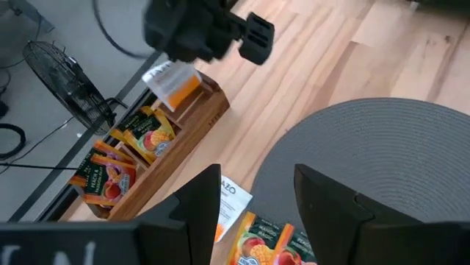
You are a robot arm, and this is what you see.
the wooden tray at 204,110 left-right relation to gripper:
left
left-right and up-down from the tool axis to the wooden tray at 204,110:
2.3 inches left; 1.2 inches down
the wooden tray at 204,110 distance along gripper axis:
9.6 inches
